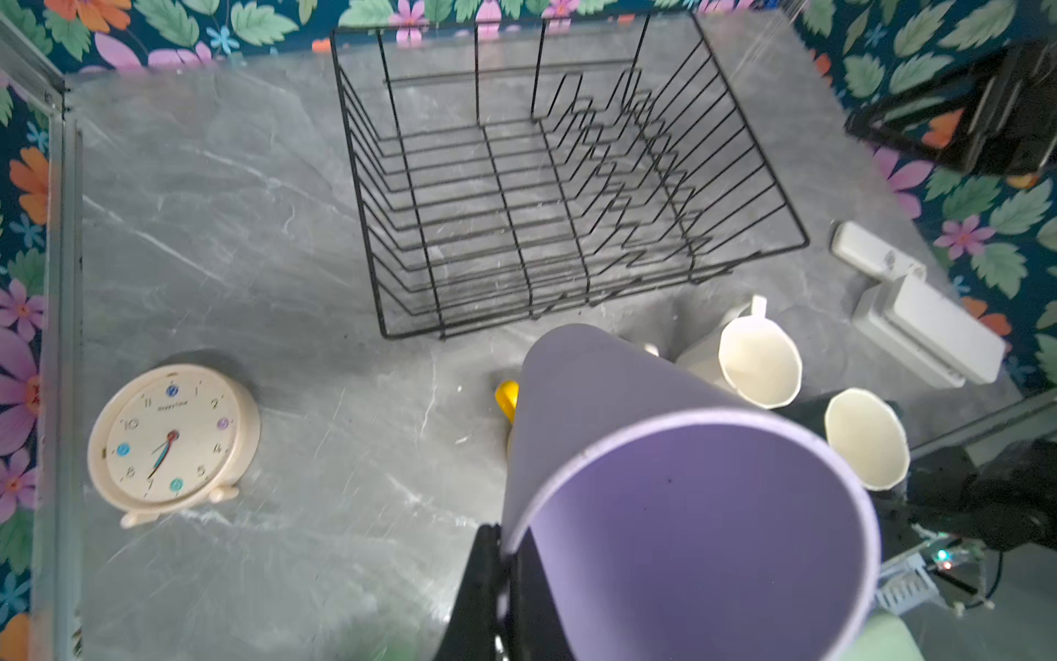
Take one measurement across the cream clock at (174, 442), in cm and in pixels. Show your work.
Physical size ≈ 12.8 cm
Edge pixels: (153, 369), (192, 506)
Apparent size = √((192 − 153)² + (506 − 369)²) = 142 px
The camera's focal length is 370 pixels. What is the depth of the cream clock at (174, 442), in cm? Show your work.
Depth = focal length × physical size ÷ apparent size = 370 × 12.8 ÷ 142 = 33.4 cm
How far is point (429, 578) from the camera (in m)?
0.360
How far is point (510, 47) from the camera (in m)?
0.563
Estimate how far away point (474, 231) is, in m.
0.467
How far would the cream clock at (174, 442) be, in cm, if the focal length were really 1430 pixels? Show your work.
Depth = focal length × physical size ÷ apparent size = 1430 × 12.8 ÷ 142 = 128.9 cm
